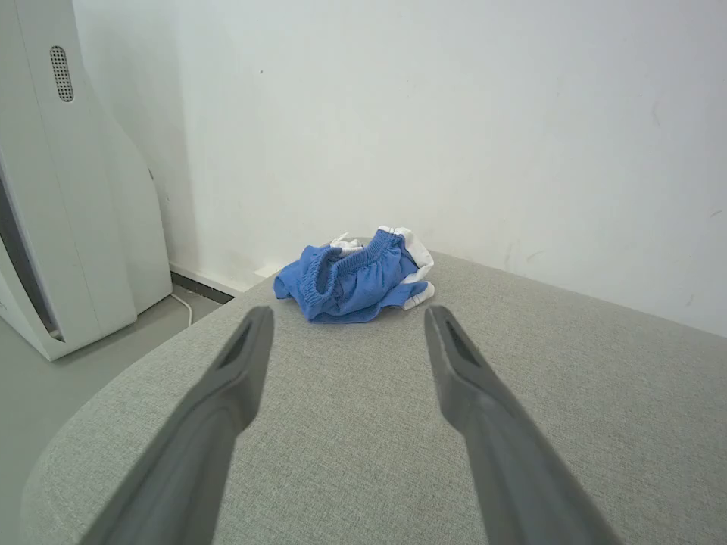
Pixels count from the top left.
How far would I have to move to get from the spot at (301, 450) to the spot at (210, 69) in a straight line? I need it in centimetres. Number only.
82.0

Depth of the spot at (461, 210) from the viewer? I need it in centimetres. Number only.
65.7

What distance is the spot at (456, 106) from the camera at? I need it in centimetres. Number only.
59.9

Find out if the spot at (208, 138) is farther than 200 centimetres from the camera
no

